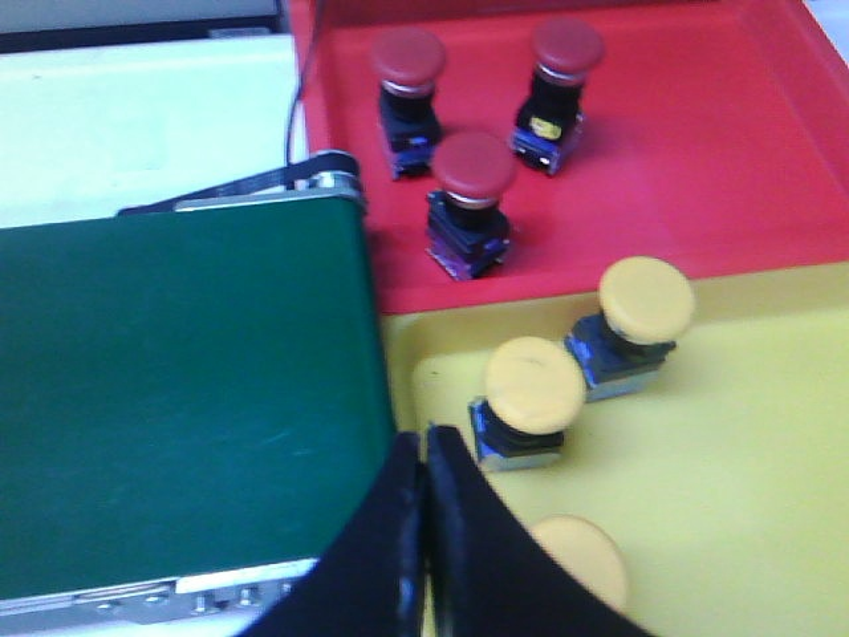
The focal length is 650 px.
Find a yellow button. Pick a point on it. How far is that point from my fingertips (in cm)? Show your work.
Where the fingertips would meet: pixel (437, 482), depth ~ 11.7 cm
Yellow button: pixel (535, 381), depth ~ 24.1 cm
Ahead = object depth - fingertip depth = 24.1 - 11.7 = 12.4 cm
Right of the fingertips ~ 3.9 cm
Down from the fingertips ~ -0.3 cm
Distance = sqrt(ahead**2 + right**2 + down**2) = sqrt(12.4**2 + 3.9**2 + (-0.3)**2) = 13.0 cm
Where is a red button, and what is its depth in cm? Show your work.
Position in the image: (407, 56)
Edges: (372, 56), (445, 56)
Span in the image = 445 - 372 = 73 px
Real span ~ 3.6 cm
Depth = focal length * real span / span in the image = 650 * 3.6 / 73 = 32.1 cm
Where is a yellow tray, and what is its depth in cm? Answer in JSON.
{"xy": [714, 471], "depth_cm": 30.5}
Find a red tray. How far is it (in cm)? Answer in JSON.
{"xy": [709, 166], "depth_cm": 39.5}
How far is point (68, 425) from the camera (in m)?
0.235
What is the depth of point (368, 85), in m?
0.420
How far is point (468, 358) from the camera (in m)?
0.326
